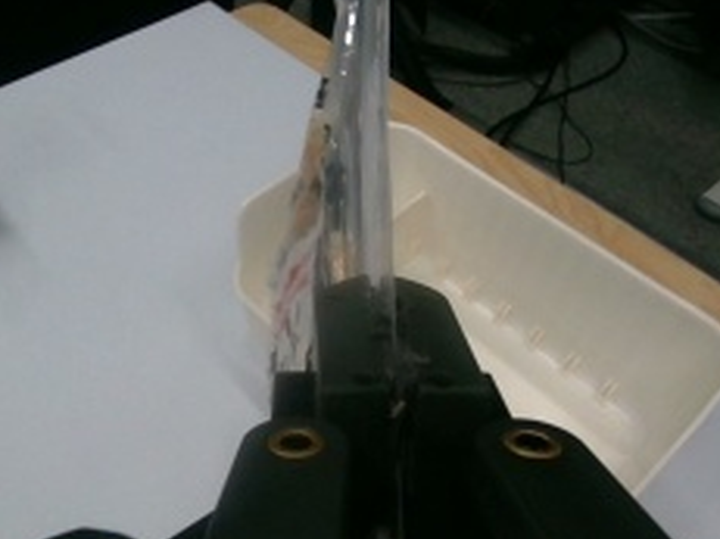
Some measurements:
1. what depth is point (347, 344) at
Its depth is about 8.9 cm.
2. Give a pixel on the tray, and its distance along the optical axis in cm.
(584, 319), 38.2 cm
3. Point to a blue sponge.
This image doesn't seem to have a blue sponge in it.
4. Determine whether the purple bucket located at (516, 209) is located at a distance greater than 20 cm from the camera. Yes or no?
No purple bucket in view, so I can't say.
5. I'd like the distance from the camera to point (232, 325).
It's roughly 42.6 cm from the lens.
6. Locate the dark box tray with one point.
I can't see the dark box tray here.
